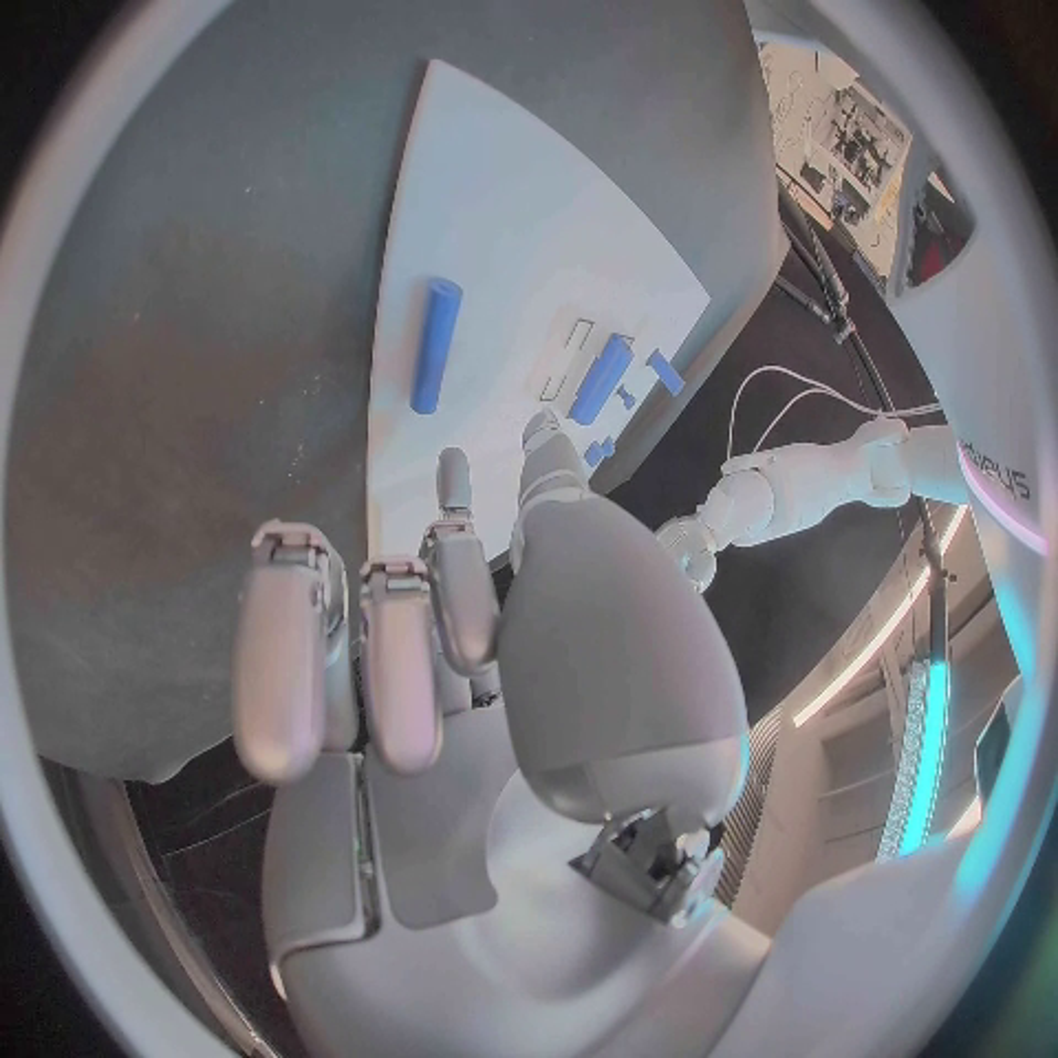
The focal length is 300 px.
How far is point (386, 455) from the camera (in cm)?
15.5
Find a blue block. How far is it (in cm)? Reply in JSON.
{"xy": [441, 298], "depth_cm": 9.7}
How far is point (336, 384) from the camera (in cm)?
10.8
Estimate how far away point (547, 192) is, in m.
0.099
